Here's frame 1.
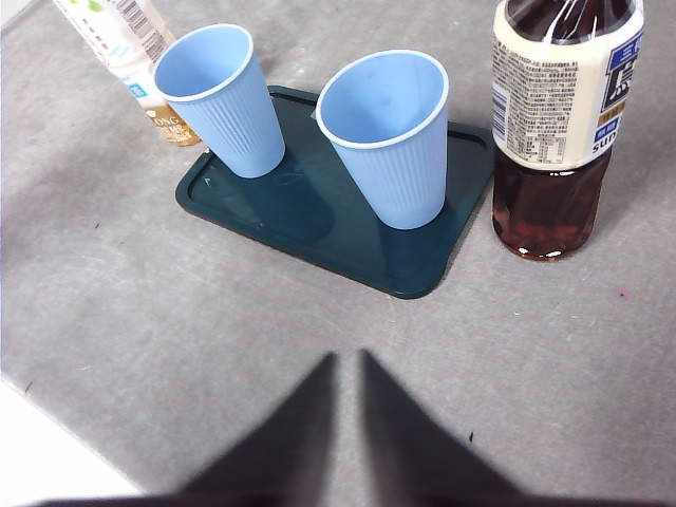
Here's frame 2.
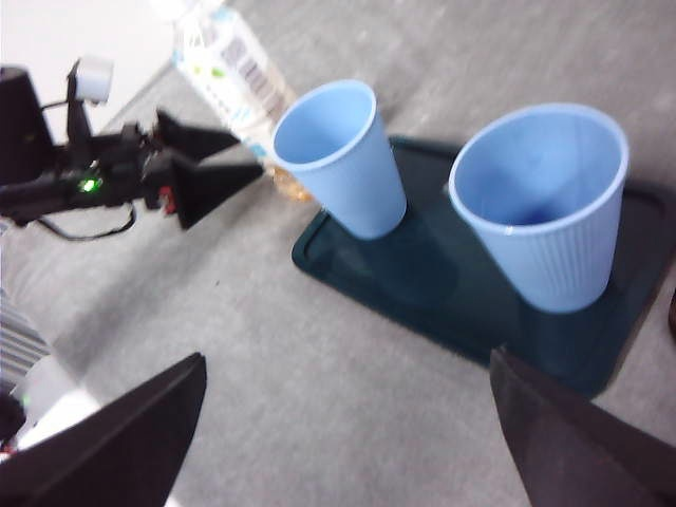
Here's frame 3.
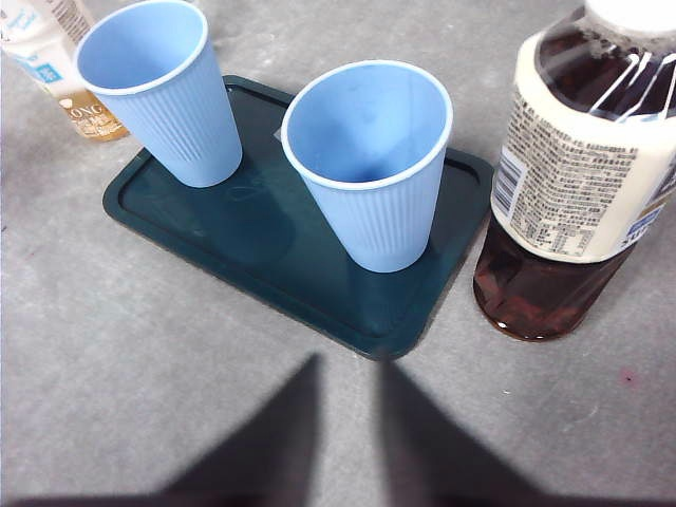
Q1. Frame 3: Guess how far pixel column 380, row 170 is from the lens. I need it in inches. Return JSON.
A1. {"value_in": 12.0}

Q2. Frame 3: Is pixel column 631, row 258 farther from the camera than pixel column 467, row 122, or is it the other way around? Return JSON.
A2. {"value": "pixel column 467, row 122"}

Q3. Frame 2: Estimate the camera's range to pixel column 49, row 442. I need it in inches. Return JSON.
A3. {"value_in": 3.2}

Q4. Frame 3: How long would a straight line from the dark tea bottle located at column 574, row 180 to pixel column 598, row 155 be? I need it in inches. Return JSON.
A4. {"value_in": 0.5}

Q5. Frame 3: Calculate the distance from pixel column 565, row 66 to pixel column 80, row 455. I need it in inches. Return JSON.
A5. {"value_in": 12.5}

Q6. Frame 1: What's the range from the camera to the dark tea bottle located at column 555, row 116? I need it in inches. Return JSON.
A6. {"value_in": 8.2}

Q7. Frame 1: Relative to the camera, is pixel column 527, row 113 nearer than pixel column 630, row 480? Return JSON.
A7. {"value": true}

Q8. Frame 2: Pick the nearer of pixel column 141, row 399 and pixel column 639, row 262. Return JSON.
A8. {"value": "pixel column 141, row 399"}

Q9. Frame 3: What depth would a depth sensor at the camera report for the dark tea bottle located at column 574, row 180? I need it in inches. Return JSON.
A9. {"value_in": 6.0}

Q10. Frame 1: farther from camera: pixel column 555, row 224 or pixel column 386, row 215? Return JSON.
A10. {"value": "pixel column 386, row 215"}

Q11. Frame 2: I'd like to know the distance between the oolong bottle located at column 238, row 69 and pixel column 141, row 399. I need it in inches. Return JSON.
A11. {"value_in": 12.8}

